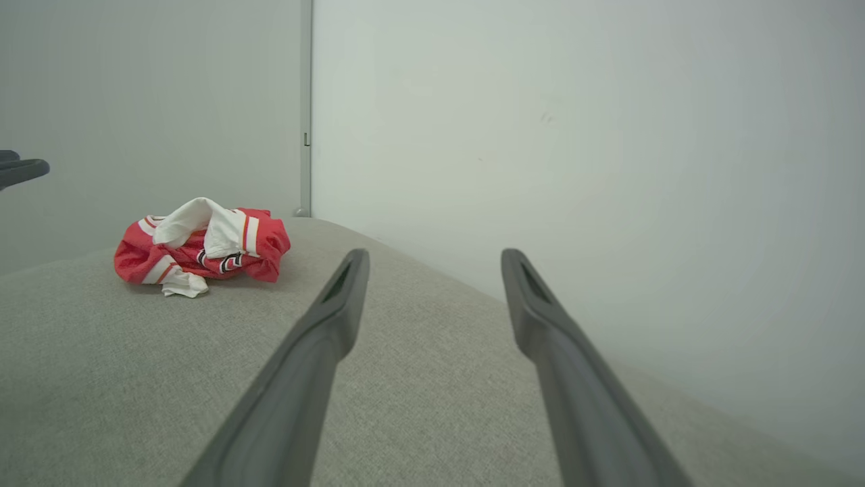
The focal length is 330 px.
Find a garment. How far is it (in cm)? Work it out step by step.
Pixel: (203, 247)
Endpoints: (113, 262), (285, 231)
Apparent size = sqrt((285 - 113)^2 + (262 - 231)^2) = 175 px
Actual size: about 19.7 cm
Distance = focal length * actual size / apparent size = 330 * 19.7 / 175 = 37.1 cm
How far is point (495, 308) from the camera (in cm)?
44.5
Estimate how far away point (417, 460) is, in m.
0.222
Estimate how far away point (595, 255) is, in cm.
53.7
